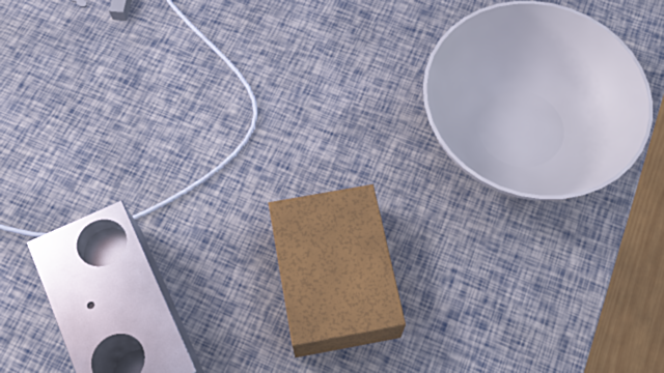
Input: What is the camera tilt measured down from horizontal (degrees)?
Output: 66 degrees
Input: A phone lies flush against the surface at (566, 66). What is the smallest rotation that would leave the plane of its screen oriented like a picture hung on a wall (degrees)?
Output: 43 degrees
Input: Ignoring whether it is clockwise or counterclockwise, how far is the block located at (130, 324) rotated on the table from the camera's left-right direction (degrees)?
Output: 63 degrees
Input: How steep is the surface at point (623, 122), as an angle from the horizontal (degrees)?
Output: 58 degrees
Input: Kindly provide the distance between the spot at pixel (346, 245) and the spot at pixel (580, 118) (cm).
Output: 25.2 centimeters
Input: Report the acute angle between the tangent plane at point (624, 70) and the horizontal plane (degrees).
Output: 69 degrees
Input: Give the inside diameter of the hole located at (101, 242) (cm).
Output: 3.8 centimeters
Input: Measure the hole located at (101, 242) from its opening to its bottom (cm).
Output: 2.0 centimeters
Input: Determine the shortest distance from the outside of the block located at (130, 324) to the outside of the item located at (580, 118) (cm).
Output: 24.4 centimeters
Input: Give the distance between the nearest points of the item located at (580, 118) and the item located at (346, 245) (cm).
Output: 6.3 centimeters
